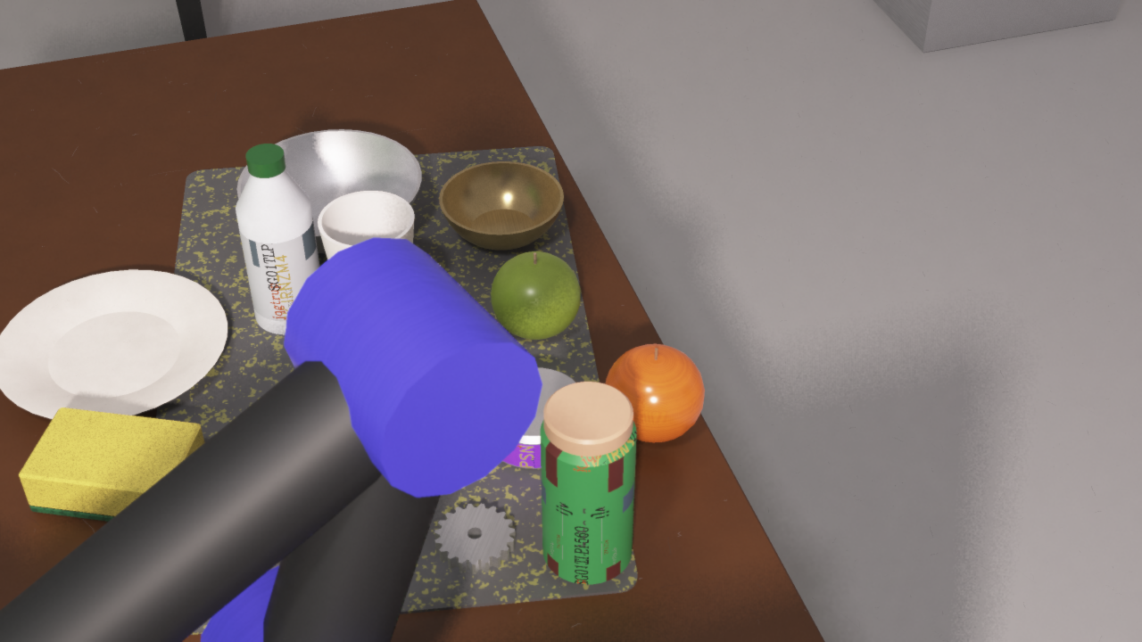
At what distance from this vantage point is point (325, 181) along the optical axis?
1417mm

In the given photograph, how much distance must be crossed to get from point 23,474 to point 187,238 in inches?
13.38

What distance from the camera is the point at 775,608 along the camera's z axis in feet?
3.451

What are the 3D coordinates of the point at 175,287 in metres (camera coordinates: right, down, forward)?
(-0.342, -0.029, 1.296)

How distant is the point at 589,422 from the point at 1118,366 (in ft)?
5.226

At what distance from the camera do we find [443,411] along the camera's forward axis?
2.213ft

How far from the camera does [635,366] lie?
1141 millimetres

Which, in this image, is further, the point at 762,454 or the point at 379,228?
the point at 762,454

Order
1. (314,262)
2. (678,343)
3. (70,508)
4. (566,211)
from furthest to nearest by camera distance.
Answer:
(678,343) → (566,211) → (314,262) → (70,508)

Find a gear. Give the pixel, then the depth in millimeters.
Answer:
[469, 548], 1076 millimeters

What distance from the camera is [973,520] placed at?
2.094 meters

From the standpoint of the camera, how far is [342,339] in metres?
0.686

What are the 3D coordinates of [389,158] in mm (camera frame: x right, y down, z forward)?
(-170, -153, 1404)

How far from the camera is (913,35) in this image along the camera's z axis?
120.86 inches

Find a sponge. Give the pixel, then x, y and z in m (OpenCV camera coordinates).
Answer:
(103, 461), at (-0.345, 0.103, 1.103)

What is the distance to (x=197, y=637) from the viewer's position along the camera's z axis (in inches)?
40.73

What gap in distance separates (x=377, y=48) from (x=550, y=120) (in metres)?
1.246

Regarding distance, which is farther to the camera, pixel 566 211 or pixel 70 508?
pixel 566 211

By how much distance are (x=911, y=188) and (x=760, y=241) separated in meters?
0.325
